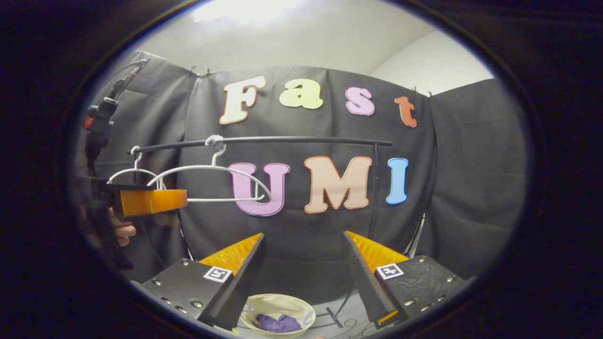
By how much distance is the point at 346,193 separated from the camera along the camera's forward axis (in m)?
0.736

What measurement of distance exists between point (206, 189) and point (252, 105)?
56.8 cm

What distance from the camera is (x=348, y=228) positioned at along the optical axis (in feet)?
2.428

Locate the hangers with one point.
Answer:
(212, 181)

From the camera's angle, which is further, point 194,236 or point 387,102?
point 387,102

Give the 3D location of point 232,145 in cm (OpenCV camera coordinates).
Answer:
(-36.9, -16.4, 71.3)

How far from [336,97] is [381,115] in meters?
0.305

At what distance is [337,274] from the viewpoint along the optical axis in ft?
2.350

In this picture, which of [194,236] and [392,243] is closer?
[194,236]

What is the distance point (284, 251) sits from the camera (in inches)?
27.67

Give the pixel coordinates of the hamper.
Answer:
[276,304]

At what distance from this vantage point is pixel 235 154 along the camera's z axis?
2.343 feet

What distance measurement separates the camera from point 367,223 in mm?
749

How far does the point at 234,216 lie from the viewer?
2.256ft

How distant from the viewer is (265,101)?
2.392 ft

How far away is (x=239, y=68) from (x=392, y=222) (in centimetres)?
159.8

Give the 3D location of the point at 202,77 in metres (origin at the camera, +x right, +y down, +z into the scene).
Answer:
(-0.724, -0.788, 0.683)

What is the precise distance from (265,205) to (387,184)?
674mm

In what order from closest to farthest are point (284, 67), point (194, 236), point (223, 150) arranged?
1. point (223, 150)
2. point (194, 236)
3. point (284, 67)
